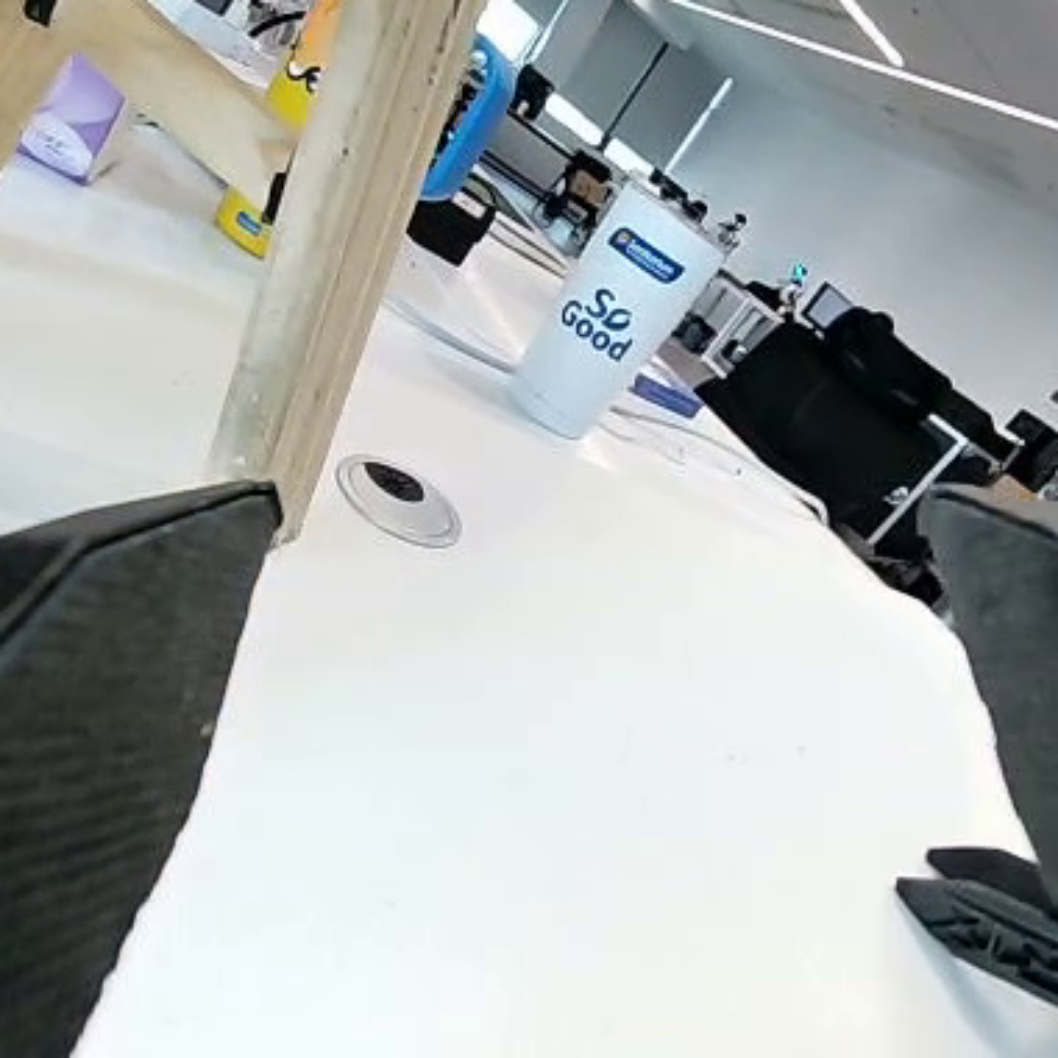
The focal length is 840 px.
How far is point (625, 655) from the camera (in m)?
0.363
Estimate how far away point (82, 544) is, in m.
0.062
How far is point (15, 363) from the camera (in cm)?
27.6
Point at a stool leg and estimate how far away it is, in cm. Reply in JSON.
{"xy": [366, 140], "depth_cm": 20.9}
